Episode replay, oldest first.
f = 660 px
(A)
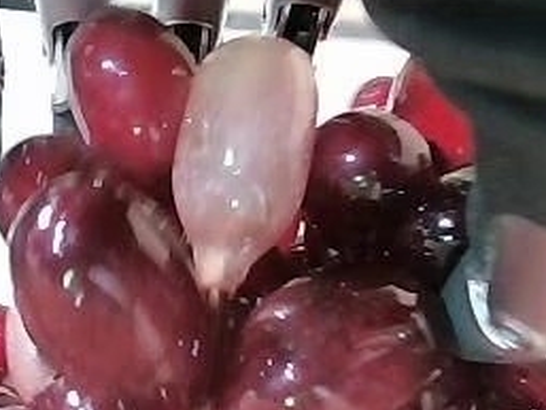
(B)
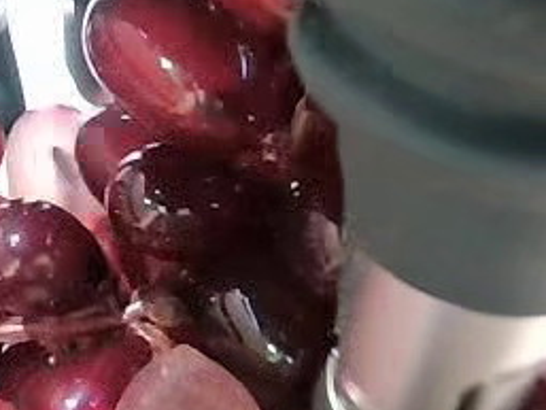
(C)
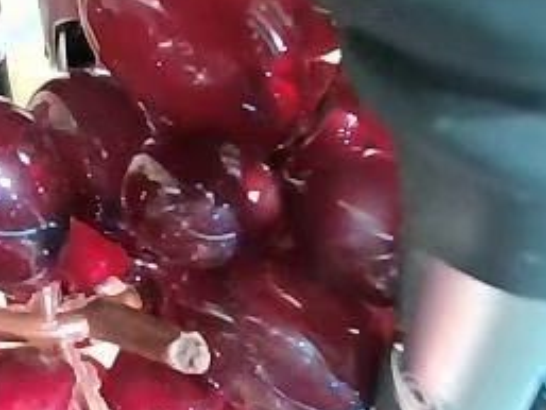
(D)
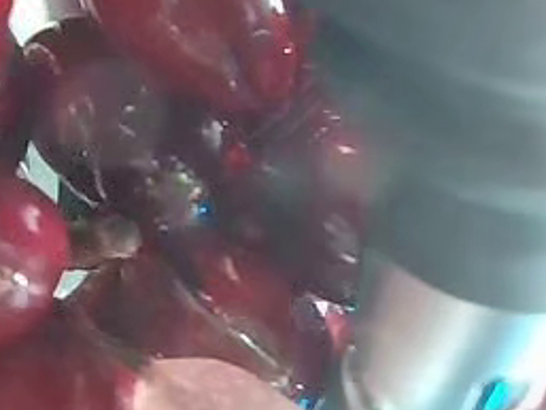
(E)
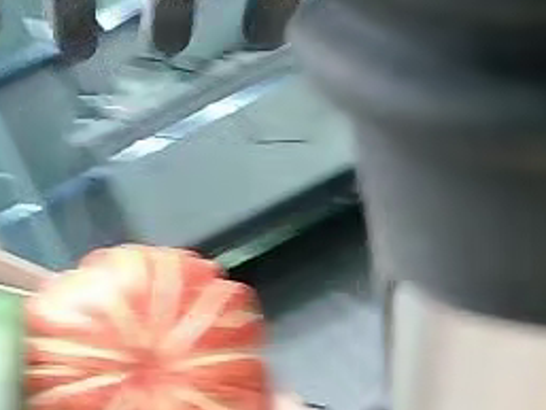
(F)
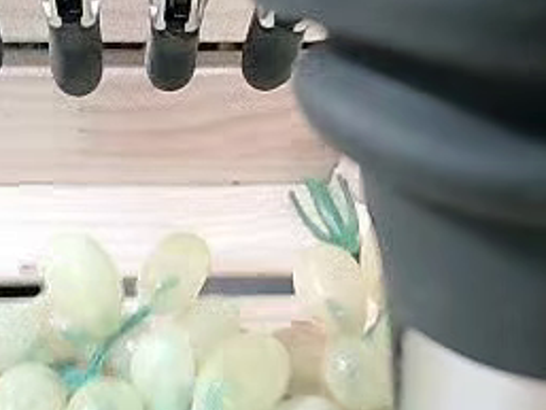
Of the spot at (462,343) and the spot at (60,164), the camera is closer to the spot at (462,343).
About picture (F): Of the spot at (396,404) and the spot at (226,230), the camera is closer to the spot at (396,404).
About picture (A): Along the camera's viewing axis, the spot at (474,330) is 0.106 m out.
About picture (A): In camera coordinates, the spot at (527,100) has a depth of 0.063 m.
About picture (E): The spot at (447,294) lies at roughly 0.072 m from the camera.
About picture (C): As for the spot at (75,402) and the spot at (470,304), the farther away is the spot at (75,402).
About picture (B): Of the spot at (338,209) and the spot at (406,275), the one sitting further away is the spot at (338,209).
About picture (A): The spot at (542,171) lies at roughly 0.072 m from the camera.
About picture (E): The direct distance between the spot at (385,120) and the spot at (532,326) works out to 0.026 m.
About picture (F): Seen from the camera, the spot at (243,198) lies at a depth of 0.321 m.
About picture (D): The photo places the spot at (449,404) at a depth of 0.077 m.
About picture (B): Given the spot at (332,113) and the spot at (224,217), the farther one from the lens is the spot at (224,217).
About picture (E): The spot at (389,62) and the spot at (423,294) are 0.027 m apart.
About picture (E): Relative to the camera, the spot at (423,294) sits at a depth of 0.074 m.
